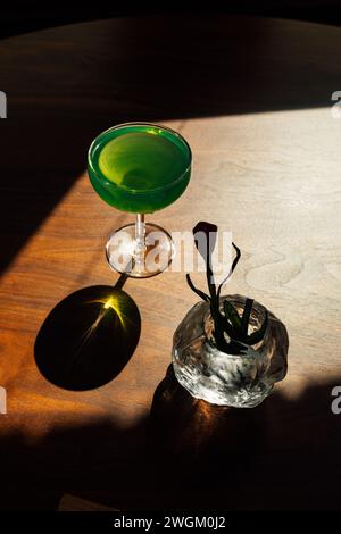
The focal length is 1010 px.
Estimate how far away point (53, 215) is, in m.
1.001
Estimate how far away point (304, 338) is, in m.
0.922
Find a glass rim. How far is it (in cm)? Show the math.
Location: (131, 189)
Edges: (88, 158), (191, 156)
Span in pixels = √((191 − 88)² + (158 − 156)²) = 103 px
True span ≈ 9.4 cm
Depth = focal length × true span / span in pixels = 1010 × 9.4 / 103 = 92.2 cm
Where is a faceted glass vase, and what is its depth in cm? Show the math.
Location: (227, 367)
Edges: (173, 352), (285, 364)
Span in pixels = √((285 − 173)² + (364 − 352)²) = 113 px
True span ≈ 9.6 cm
Depth = focal length × true span / span in pixels = 1010 × 9.6 / 113 = 85.8 cm
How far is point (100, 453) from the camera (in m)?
0.861
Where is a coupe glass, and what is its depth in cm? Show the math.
Location: (140, 190)
Edges: (139, 123), (140, 277)
Span in pixels = √((140 − 139)² + (277 − 123)²) = 154 px
True span ≈ 14.7 cm
Depth = focal length × true span / span in pixels = 1010 × 14.7 / 154 = 96.4 cm
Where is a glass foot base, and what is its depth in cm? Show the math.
Location: (140, 251)
Edges: (106, 252), (173, 249)
Span in pixels = √((173 − 106)² + (252 − 249)²) = 67 px
True span ≈ 6.6 cm
Depth = focal length × true span / span in pixels = 1010 × 6.6 / 67 = 99.5 cm
